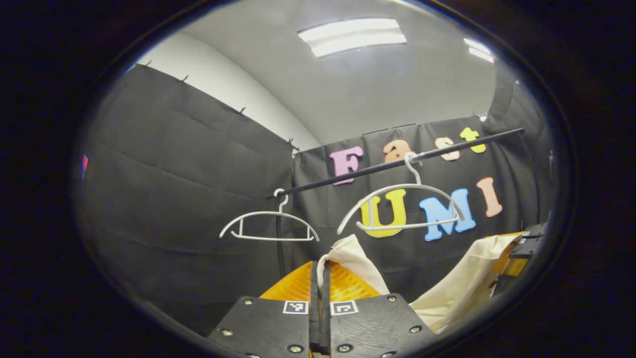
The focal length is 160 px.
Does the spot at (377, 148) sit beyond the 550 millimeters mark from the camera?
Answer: yes
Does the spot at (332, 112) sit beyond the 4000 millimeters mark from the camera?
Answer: no
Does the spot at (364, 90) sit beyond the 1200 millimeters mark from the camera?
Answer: yes
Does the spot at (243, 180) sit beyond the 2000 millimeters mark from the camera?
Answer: no
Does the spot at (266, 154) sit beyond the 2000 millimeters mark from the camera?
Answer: no
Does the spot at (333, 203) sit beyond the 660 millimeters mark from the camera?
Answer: yes
